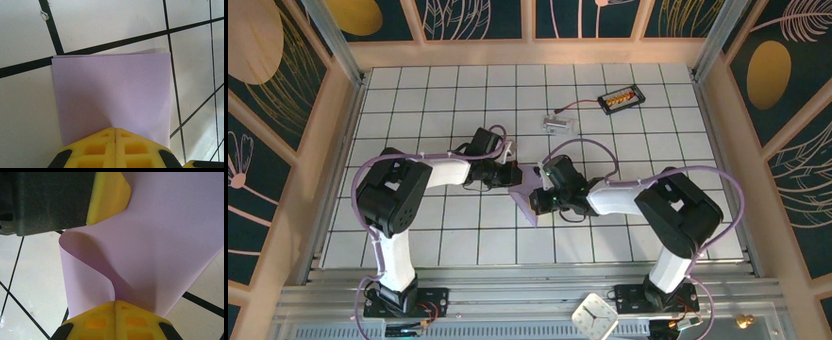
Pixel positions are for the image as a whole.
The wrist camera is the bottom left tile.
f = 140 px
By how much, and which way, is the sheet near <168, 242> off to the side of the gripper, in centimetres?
3.3 right
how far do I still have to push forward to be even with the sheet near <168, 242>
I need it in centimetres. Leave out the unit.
1.3
